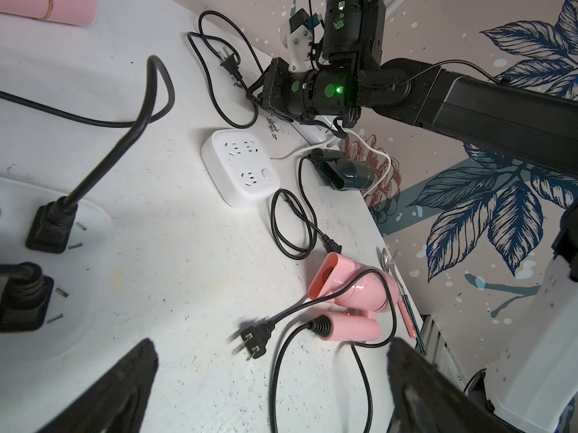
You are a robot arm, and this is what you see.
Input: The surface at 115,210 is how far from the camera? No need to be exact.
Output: 0.20 meters
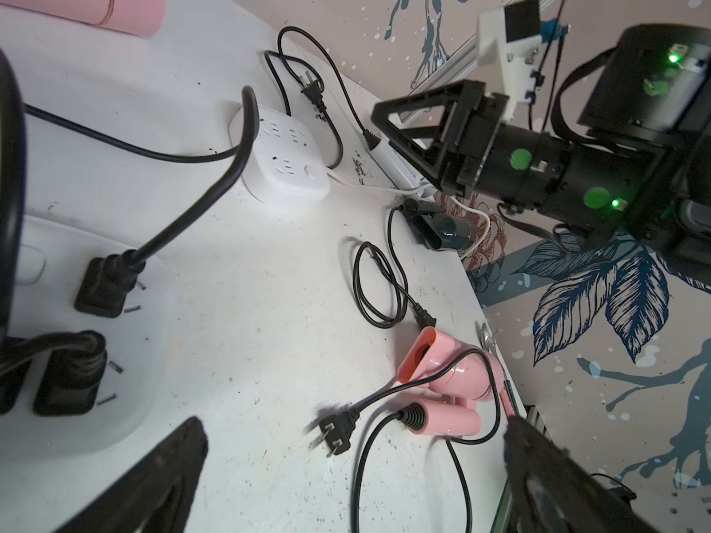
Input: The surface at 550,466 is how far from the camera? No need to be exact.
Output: 0.08 meters
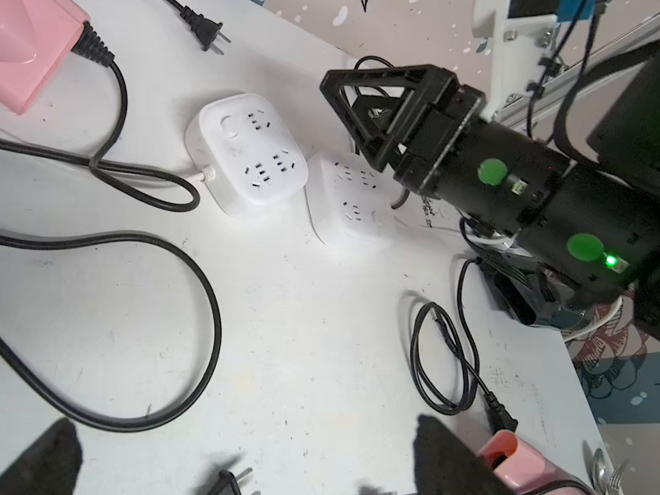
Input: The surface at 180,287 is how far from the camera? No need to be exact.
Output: 0.27 meters
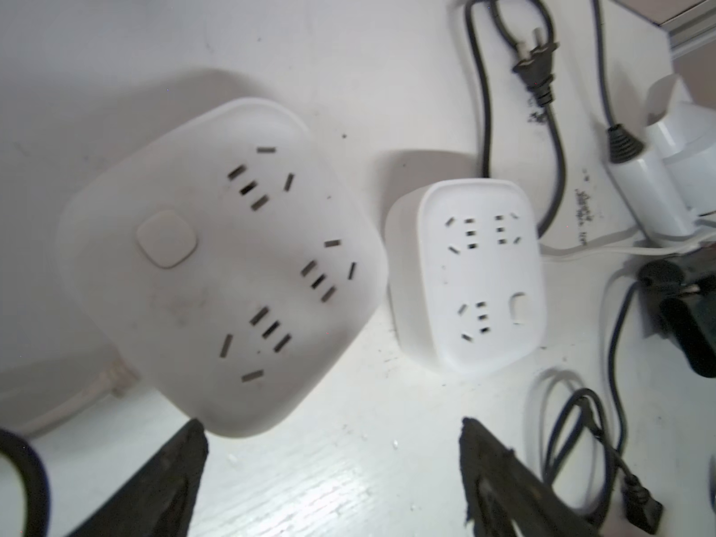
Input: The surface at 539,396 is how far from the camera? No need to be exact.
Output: 0.24 meters
